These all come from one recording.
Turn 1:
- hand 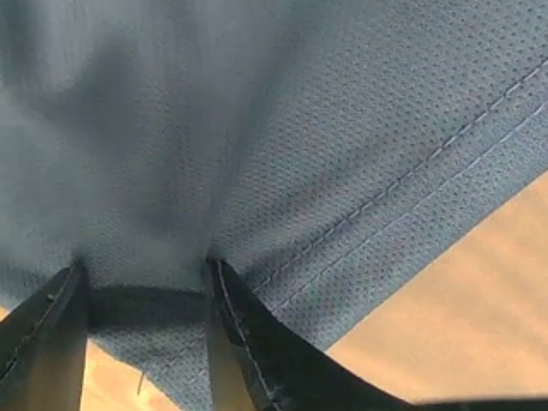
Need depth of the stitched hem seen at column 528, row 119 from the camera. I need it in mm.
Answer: 123
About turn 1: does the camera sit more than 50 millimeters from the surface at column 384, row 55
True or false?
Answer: True
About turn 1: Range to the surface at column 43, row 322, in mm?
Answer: 103
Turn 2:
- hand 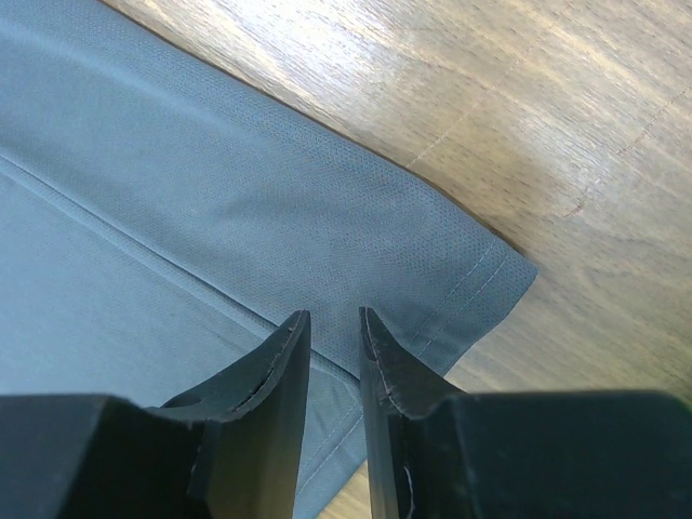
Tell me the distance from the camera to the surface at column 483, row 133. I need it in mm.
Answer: 147
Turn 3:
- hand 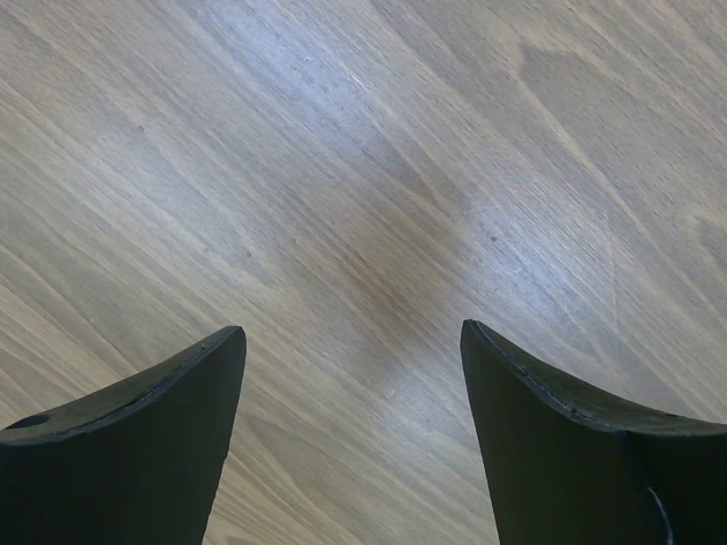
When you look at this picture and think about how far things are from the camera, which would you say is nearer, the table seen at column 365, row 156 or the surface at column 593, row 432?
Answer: surface at column 593, row 432
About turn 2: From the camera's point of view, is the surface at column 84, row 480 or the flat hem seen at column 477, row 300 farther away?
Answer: flat hem seen at column 477, row 300
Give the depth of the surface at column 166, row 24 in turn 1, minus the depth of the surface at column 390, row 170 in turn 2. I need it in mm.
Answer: -46
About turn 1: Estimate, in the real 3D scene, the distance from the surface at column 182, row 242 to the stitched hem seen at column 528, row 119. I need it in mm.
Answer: 70
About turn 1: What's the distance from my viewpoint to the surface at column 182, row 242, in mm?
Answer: 144
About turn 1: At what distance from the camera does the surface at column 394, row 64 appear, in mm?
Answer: 118
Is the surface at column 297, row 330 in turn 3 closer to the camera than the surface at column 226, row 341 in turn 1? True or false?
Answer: False
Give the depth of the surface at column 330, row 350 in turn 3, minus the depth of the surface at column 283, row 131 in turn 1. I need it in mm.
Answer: 96
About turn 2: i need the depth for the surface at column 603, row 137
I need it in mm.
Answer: 138
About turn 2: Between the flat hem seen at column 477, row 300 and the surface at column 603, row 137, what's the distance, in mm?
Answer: 69
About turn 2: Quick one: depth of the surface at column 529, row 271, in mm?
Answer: 154
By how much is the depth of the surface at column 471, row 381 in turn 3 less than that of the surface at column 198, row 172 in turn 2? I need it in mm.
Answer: 38
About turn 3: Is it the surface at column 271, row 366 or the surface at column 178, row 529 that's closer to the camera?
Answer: surface at column 178, row 529
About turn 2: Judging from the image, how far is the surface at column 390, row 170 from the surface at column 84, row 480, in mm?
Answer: 139
